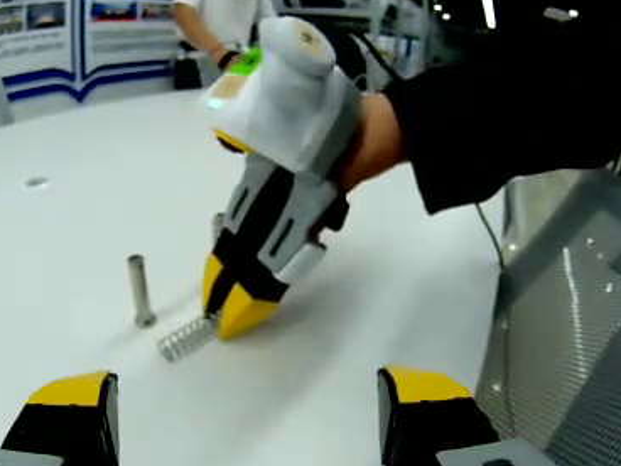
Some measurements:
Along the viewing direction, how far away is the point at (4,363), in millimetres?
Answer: 170 mm.
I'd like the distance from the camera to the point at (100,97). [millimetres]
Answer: 1986 mm.
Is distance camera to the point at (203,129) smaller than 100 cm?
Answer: Yes.
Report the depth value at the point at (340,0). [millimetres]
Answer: 2382 mm.
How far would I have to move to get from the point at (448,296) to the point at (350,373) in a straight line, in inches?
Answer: 5.6 in.
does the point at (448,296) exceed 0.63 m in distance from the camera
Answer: No.
